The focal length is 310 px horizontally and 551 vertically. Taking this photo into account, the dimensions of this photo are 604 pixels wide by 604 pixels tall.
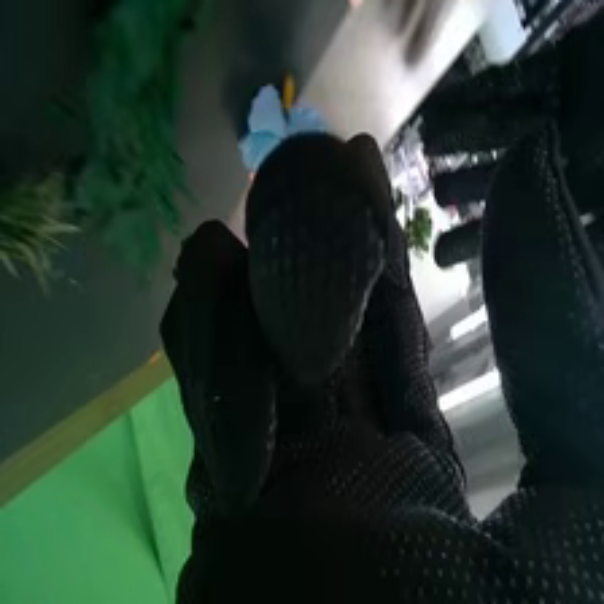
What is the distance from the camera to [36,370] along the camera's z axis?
0.18 metres
